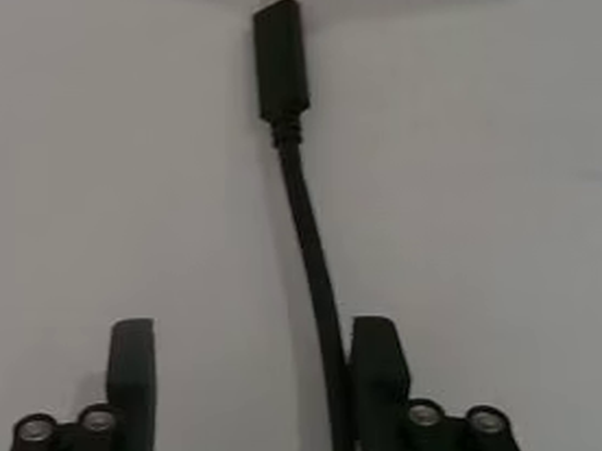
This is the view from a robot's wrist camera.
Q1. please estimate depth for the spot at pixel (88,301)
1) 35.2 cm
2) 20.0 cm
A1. 2) 20.0 cm

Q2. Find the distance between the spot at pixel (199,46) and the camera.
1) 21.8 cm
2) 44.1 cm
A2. 1) 21.8 cm

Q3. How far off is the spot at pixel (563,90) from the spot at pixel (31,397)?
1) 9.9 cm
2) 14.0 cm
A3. 2) 14.0 cm

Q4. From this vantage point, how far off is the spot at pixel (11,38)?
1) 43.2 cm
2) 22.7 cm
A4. 2) 22.7 cm

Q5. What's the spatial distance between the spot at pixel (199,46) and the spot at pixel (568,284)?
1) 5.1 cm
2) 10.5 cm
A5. 2) 10.5 cm

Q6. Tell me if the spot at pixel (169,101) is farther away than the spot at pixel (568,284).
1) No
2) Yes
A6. 2) Yes

